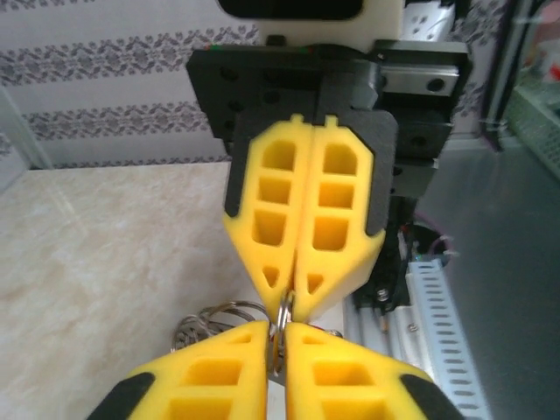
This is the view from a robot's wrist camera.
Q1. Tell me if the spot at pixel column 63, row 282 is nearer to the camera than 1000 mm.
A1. yes

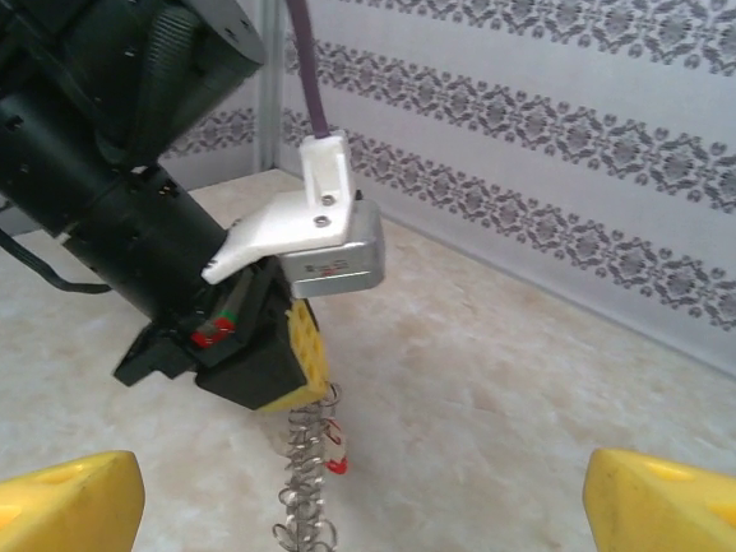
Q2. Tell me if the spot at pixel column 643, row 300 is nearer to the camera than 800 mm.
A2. yes

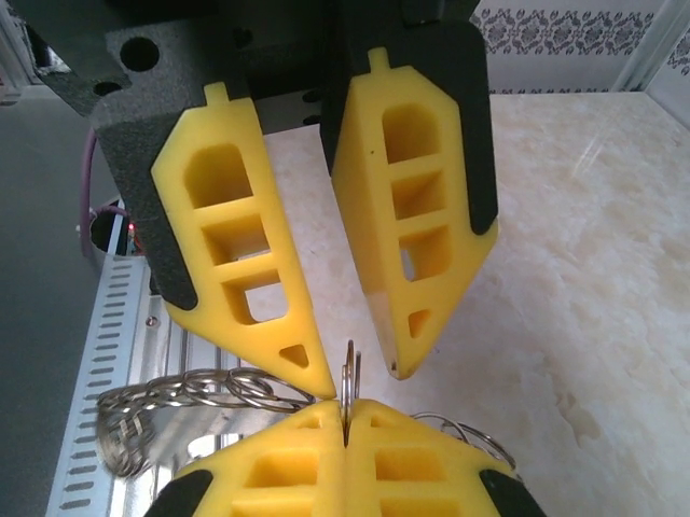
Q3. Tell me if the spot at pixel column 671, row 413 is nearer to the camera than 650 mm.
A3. yes

